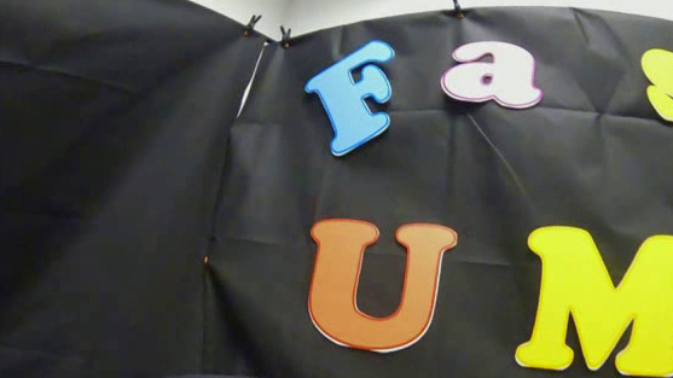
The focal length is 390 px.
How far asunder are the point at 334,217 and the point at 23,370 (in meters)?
0.786

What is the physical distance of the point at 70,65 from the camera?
27.18 inches

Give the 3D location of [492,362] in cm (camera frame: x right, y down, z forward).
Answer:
(27.6, 32.9, 56.5)

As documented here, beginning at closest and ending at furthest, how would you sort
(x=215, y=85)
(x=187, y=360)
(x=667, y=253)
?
(x=667, y=253)
(x=187, y=360)
(x=215, y=85)

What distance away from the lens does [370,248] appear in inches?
29.76

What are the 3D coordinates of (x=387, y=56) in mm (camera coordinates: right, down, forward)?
(125, -398, 947)

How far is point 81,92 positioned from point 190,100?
289mm

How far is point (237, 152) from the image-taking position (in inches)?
38.63

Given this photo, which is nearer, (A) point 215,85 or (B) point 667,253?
(B) point 667,253

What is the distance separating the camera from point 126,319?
714 millimetres

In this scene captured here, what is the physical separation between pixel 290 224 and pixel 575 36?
853 mm

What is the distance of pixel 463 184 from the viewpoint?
726 millimetres

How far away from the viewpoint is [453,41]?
0.885 metres

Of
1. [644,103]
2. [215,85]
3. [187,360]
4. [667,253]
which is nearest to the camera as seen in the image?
[667,253]

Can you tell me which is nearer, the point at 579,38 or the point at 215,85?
the point at 579,38

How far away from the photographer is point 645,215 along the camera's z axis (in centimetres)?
53.1

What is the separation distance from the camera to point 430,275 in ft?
2.232

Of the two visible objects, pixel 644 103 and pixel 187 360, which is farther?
pixel 187 360

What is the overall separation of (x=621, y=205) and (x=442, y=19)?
69.8cm

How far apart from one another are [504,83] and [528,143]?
0.573 feet

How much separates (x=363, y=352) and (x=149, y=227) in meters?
0.565

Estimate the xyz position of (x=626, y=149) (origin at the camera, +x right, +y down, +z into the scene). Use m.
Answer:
(0.542, -0.129, 0.590)

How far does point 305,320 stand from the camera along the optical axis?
744 mm
